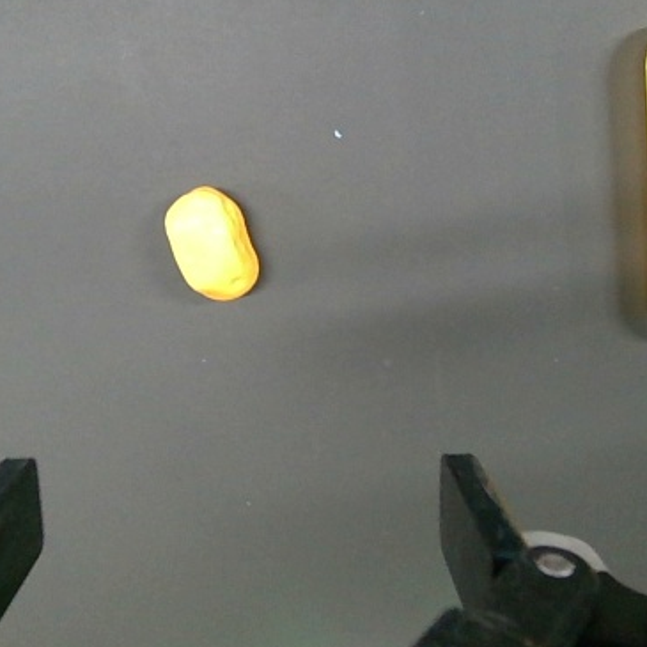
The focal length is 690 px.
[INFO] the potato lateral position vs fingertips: left 4.7 cm
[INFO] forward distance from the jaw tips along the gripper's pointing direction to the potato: 36.5 cm
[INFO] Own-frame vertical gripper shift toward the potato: up
